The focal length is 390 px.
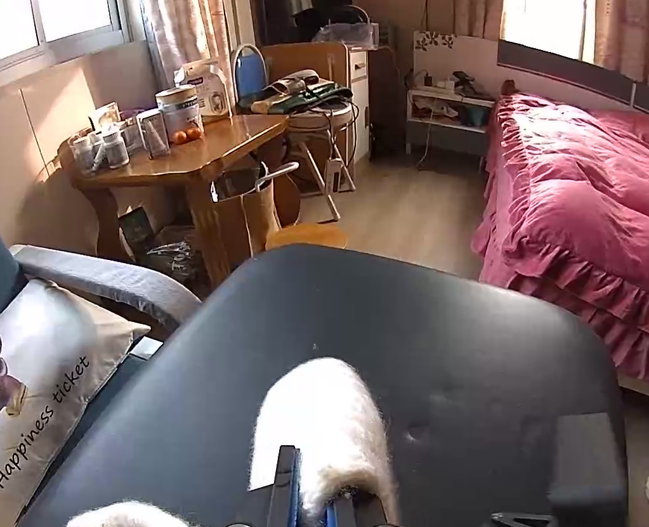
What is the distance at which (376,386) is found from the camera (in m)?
0.387

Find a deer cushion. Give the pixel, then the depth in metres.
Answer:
(10, 390), 0.473 metres

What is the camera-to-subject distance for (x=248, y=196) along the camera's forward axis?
1118 mm

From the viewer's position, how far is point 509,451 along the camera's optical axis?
1.027ft

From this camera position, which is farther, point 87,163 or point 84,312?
point 87,163

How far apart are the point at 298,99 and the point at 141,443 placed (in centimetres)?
145.4

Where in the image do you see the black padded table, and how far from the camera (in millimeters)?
(467,352), 421 millimeters

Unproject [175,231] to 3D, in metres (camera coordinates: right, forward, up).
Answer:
(-0.490, 1.240, 0.121)

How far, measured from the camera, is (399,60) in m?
2.345

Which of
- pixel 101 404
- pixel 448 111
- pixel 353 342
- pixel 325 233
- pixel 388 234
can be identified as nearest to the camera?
pixel 353 342

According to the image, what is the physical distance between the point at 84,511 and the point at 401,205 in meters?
1.821

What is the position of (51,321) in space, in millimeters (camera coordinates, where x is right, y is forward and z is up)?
(-503, 590, -79)

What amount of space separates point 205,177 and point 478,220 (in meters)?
1.341

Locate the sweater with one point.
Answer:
[327, 415]

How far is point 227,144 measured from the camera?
1041 millimetres

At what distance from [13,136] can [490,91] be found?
97.79 inches

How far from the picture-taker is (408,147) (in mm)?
2462

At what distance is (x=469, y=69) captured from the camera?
2.213m

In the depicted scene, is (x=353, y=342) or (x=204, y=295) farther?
(x=204, y=295)

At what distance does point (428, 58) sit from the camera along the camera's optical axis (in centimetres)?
228.0
